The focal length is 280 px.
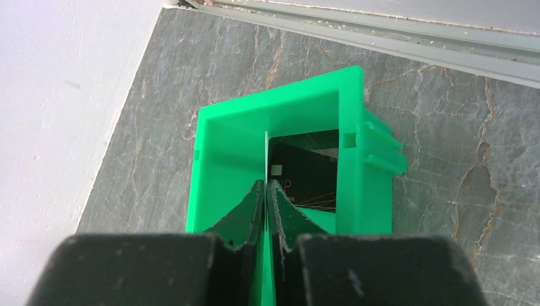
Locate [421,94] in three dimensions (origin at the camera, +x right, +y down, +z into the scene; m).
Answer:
(0.099, -0.039, 0.177)

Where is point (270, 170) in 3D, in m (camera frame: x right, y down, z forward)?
(0.001, 0.013, 0.221)

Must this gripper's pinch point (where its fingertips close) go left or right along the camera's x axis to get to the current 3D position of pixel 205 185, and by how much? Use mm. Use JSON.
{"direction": "left", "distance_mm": 42}

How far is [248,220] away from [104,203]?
0.49m

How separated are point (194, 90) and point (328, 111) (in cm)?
24.5

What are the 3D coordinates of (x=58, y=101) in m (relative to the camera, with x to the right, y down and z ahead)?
(-0.338, -0.085, 0.438)

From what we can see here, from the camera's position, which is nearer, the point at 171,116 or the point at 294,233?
the point at 294,233

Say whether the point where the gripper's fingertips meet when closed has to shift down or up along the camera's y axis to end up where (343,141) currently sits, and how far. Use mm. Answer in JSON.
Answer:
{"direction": "up", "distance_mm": 23}

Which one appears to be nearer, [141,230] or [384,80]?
[384,80]

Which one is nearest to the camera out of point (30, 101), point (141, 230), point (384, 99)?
point (384, 99)

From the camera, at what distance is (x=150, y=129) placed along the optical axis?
1.365 feet

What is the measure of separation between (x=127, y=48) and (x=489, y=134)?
0.51m

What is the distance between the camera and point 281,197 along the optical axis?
0.11m

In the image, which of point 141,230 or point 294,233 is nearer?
point 294,233

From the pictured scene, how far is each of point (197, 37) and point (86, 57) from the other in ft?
0.66

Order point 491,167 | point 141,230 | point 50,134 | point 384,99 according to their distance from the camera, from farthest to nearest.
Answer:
1. point 50,134
2. point 141,230
3. point 384,99
4. point 491,167

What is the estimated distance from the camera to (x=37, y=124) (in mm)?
434

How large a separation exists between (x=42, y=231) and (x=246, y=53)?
1.703 ft

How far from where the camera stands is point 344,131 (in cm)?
12.2

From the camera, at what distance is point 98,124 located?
1.618ft

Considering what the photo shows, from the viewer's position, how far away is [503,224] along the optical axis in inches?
5.53

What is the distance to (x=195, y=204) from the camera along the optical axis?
18.3cm

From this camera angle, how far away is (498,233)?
5.56 inches

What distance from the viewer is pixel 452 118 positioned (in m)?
0.16

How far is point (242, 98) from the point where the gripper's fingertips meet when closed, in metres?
0.06

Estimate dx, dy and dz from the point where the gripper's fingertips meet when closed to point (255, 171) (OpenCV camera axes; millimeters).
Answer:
(-9, -3, 73)

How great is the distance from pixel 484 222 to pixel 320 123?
0.344 ft
